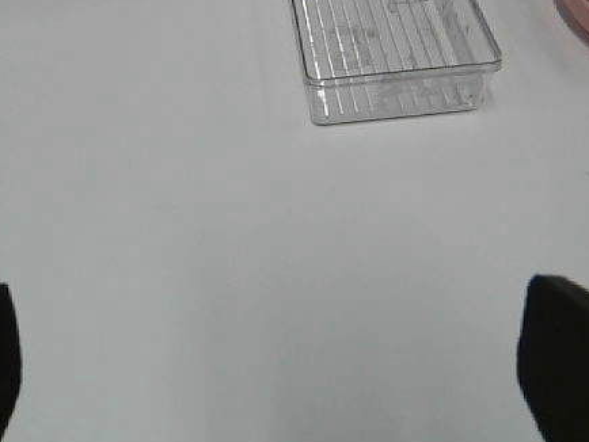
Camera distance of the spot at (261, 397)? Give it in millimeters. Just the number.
367
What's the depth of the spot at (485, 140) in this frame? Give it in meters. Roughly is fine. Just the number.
0.47
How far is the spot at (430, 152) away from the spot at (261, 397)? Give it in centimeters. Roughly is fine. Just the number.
20
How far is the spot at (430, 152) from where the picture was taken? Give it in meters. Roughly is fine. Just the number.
0.46
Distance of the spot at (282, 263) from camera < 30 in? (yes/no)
yes
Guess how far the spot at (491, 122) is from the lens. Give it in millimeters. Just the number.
477
